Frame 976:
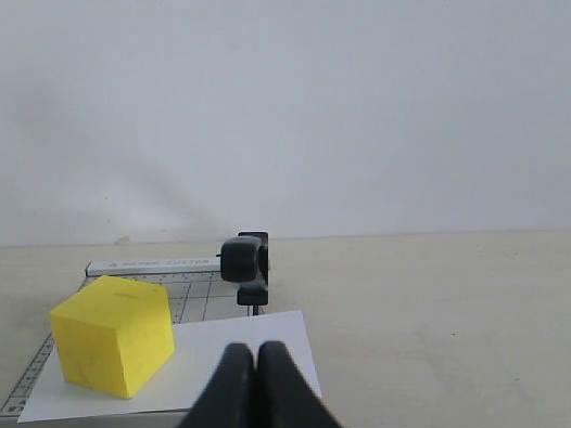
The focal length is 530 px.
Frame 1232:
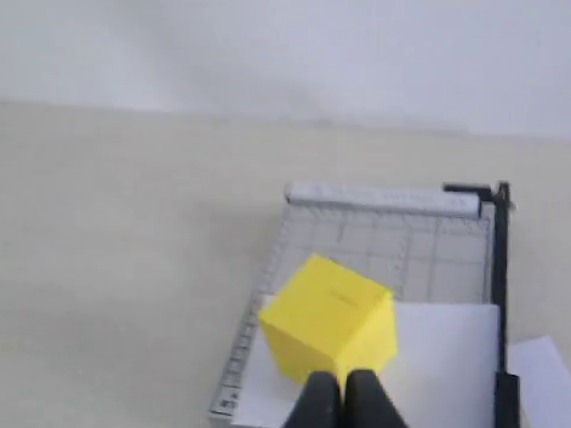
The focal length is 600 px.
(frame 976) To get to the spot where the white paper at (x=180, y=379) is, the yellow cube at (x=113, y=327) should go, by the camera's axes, 4.0 cm right, 4.5 cm down and 3.6 cm forward.
